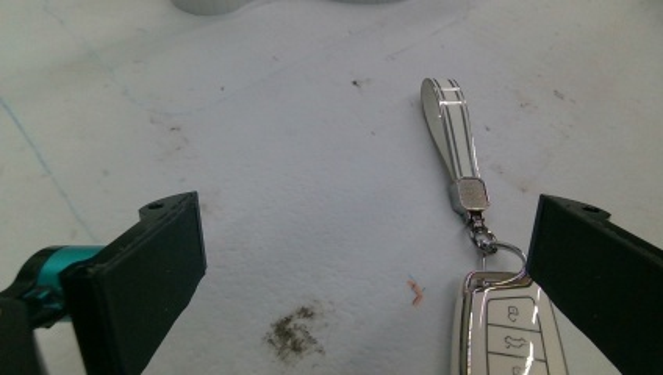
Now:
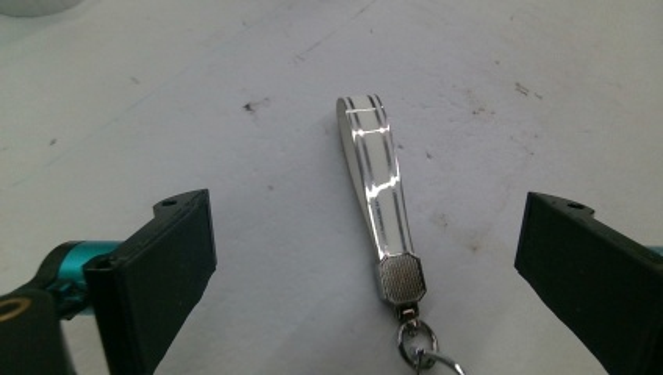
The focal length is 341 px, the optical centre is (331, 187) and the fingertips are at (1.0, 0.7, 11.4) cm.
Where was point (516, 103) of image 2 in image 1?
[555, 103]
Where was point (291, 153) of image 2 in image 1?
[386, 114]
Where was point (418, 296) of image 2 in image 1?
[483, 206]
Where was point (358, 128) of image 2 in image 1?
[443, 100]
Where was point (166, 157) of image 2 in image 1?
[298, 106]
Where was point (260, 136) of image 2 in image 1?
[363, 101]
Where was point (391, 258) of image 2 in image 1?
[464, 179]
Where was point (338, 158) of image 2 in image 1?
[421, 121]
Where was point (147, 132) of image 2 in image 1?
[284, 90]
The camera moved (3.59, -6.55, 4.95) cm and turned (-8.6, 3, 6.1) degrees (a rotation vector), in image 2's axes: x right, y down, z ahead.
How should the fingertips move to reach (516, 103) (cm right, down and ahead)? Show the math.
Same point in image 1: (555, 103)
Lens distortion: small
Corrected for the turn = (555, 103) rotated by (8.6, -3, -6.1) degrees = (529, 27)
Shift in y = 27 − 103 = -76 px
Pixels from centre = 27 − 187 = -160 px
Depth = (focal length × move down − pixels from centre × move ahead) ÷ shift = (341 × (-6.55) − (-160) × 4.95) ÷ (-76) = (-2233.55 − (-792)) ÷ (-76) = -1441.55 ÷ (-76) = 19.0 cm
Right of the camera ≈ 10.5 cm
Down from the camera ≈ -4.7 cm
Offset = (right, down, depth) − fingertips = (10.5, -4.7, 19.0) − (1.0, 0.7, 11.4) = (9.5, -5.4, 7.6) cm
Would the fingertips close on that exact spot? no
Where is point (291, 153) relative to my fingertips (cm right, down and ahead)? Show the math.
Same point in image 1: (386, 114)
Lens distortion: small
Corrected for the turn = (386, 114) rotated by (8.6, -3, -6.1) degrees = (359, 54)
Shift in y = 54 − 153 = -99 px
Pixels from centre = 54 − 187 = -133 px
Depth = (focal length × move down − pixels from centre × move ahead) ÷ shift = (341 × (-6.55) − (-133) × 4.95) ÷ (-99) = (-2233.55 − (-658.35)) ÷ (-99) = -1575.2 ÷ (-99) = 15.9 cm
Right of the camera = (x − centre x) × depth ÷ focal length = (291 − 331) × 15.9 ÷ 341 = -1.9 cm
Down from the camera = (y − centre y) × depth ÷ focal length = (153 − 187) × 15.9 ÷ 341 = -1.6 cm
Offset = (right, down, depth) − fingertips = (-1.9, -1.6, 15.9) − (1.0, 0.7, 11.4) = (-2.9, -2.3, 4.5) cm
Would the fingertips close on that exact spot? no
